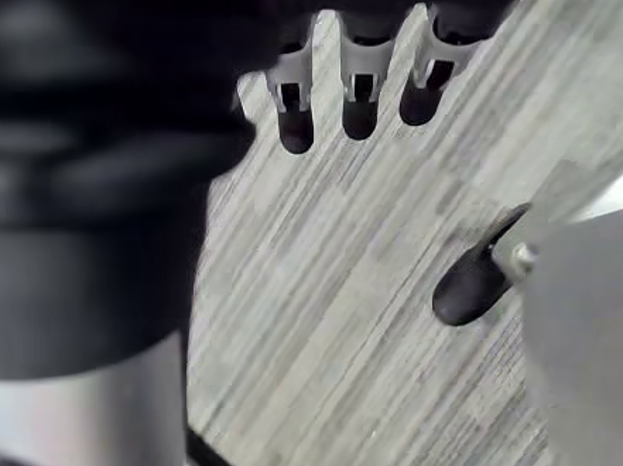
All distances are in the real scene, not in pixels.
Q: Please compute the straight-line distance between the spot at <50, 40> and the spot at <293, 223>. Reply in plain English.
A: Straight-line distance, the spot at <50, 40> to the spot at <293, 223>: 606 mm.
Q: What distance is the spot at <445, 346> from the camera at? Use a full sentence.
A: The spot at <445, 346> appears at a camera distance of 570 mm.
Q: Find the depth of the spot at <523, 425>. Use a full sentence.
A: The photo places the spot at <523, 425> at a depth of 534 mm.
Q: Estimate the true distance between the spot at <174, 429> and the spot at <445, 346>. Use a full sentence.
A: The spot at <174, 429> and the spot at <445, 346> are 545 mm apart.
Q: Check: the spot at <303, 288> nearer than 1600 mm to camera? (yes/no)
A: yes
Q: Determine whether the spot at <293, 223> is positioned at a distance of less than 1600 mm from the camera. (yes/no)
A: yes
Q: Compute the depth of the spot at <301, 300> in camera coordinates. Use a full sentence.
A: The spot at <301, 300> sits 637 mm from the camera.
Q: Is the spot at <174, 429> at a shallower depth than the spot at <50, 40>? (yes/no)
A: no
